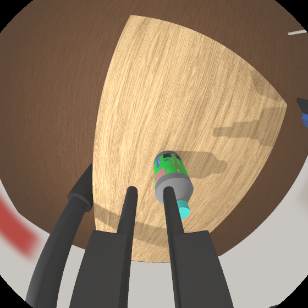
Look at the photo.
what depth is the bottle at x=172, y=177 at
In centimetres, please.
17.5 centimetres.
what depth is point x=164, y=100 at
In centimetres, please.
21.9 centimetres.
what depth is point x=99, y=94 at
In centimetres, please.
101.1 centimetres.
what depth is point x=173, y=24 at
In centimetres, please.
14.4 centimetres.
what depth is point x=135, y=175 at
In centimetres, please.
29.0 centimetres.
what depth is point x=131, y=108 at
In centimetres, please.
22.3 centimetres.
